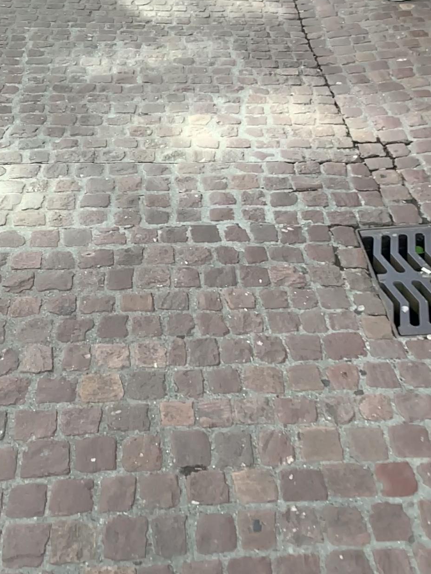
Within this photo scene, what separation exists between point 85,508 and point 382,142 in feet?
6.33

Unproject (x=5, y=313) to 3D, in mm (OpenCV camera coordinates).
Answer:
(-593, 75, 2094)

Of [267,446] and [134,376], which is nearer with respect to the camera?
[267,446]

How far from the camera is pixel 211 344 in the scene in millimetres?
2035

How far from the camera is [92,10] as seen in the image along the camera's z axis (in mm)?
4085

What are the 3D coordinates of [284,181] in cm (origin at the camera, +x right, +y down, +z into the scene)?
(25, -39, 271)

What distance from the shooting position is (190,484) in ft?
5.52

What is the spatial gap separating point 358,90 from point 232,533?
231 cm

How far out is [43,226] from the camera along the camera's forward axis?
2422 millimetres

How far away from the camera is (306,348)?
2040 millimetres

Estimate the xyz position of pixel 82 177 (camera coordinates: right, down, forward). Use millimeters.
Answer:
(-483, -397, 2663)

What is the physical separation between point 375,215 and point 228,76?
1234 millimetres

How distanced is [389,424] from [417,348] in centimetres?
31

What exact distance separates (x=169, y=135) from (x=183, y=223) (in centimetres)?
61

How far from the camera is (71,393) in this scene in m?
1.88

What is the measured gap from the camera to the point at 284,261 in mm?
2342

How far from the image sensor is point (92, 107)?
3.10m

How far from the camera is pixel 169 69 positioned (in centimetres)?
345

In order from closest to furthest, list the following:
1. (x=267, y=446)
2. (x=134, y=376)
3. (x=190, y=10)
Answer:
(x=267, y=446)
(x=134, y=376)
(x=190, y=10)

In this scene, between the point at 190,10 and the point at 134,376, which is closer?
the point at 134,376

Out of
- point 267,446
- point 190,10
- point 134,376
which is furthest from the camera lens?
point 190,10

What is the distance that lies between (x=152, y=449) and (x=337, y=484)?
43cm

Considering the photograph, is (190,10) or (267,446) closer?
(267,446)
